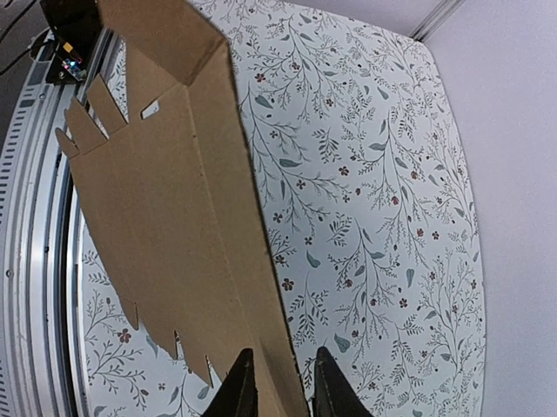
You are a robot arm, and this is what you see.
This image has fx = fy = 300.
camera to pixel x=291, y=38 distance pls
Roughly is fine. Depth: 51 centimeters.
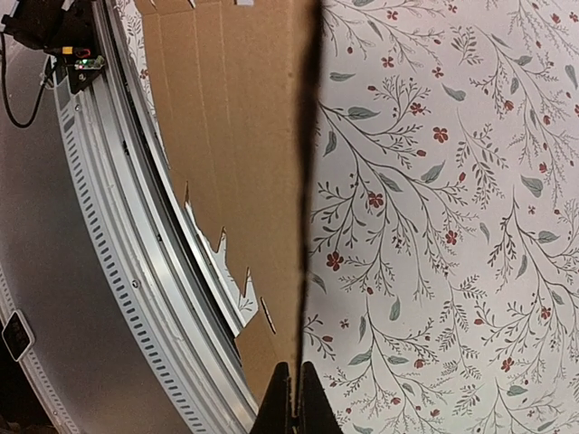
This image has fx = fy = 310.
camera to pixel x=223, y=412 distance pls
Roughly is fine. Depth: 34 centimeters.
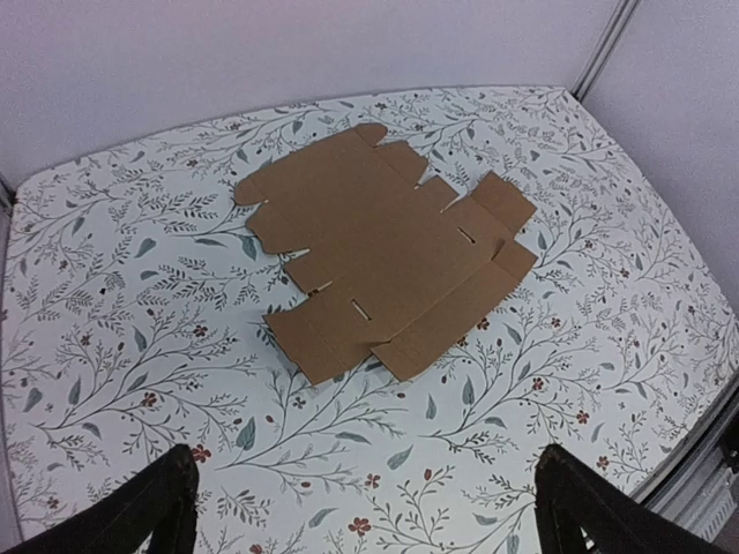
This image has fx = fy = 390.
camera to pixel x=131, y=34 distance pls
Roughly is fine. Depth: 38 centimeters.
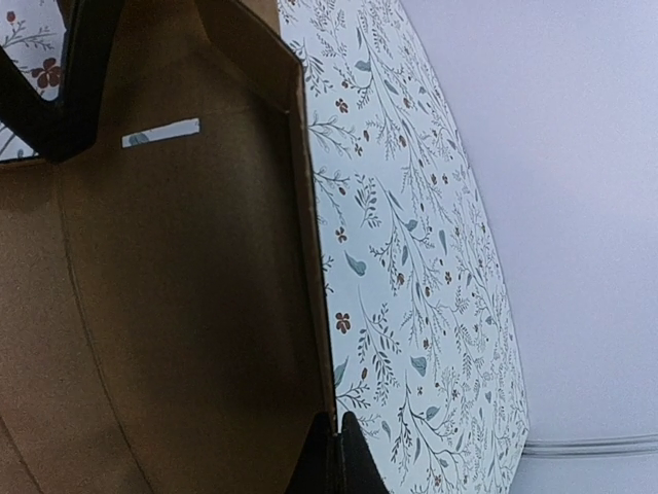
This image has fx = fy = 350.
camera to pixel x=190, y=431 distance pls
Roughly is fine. Depth: 13 centimeters.
